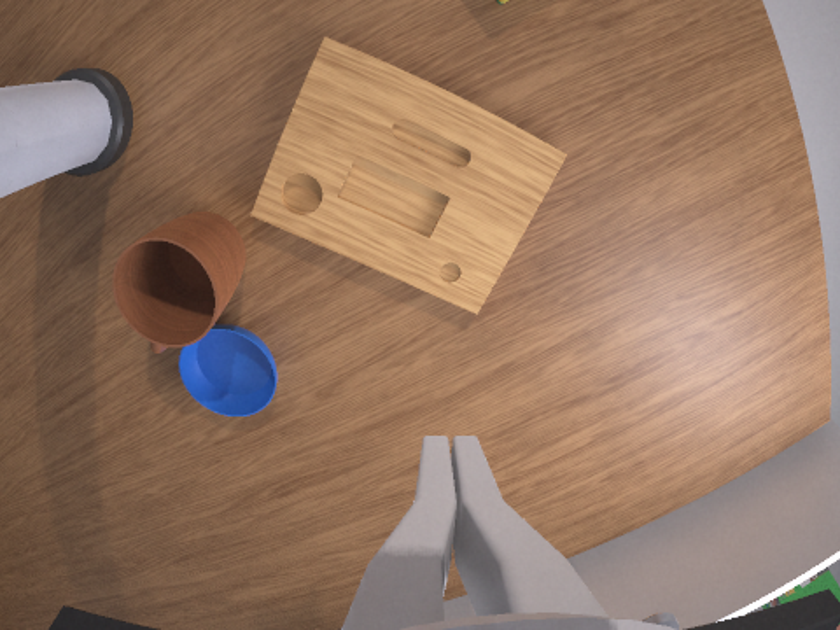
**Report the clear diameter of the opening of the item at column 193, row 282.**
about 8 centimeters

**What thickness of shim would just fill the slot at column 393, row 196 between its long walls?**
about 3 centimeters

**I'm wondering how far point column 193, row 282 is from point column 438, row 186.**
about 22 centimeters

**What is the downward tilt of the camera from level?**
about 64 deg

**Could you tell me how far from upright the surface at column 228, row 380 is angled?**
about 90 deg

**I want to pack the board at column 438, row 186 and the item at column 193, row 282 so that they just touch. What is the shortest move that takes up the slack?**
about 2 centimeters

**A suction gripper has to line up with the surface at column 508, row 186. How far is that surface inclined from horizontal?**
about 0 deg

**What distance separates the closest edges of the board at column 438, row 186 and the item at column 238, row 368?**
about 10 centimeters

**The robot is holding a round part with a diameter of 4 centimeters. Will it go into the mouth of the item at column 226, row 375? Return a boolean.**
true

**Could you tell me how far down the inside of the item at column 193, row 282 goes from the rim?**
about 9 centimeters

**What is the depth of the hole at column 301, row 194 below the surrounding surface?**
about 1 centimeter

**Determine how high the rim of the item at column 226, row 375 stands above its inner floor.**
about 2 centimeters

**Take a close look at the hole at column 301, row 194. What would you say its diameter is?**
about 3 centimeters

